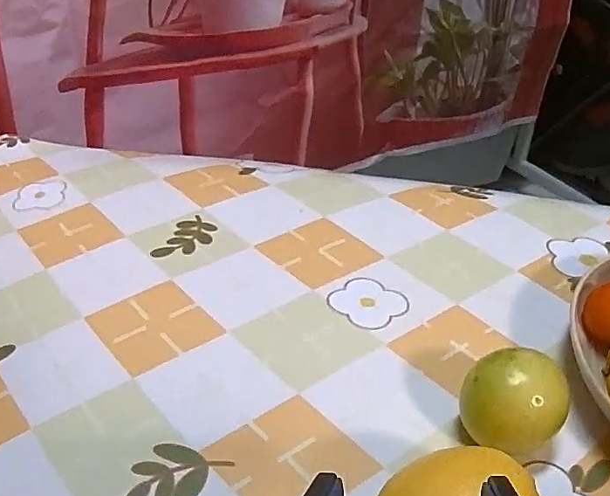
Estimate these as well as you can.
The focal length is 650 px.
How far does point column 501, row 197 sit from point column 240, row 52? I need it in mm.
503

Work out how far point column 281, row 7 is from the camera's viewpoint. I need it in mm.
852

Camera distance of point column 563, row 405? I need it in mm.
258

Estimate the camera's range to point column 572, row 437. I need it in mm.
277

From the camera, how far is point column 103, row 442? I need it in mm.
271

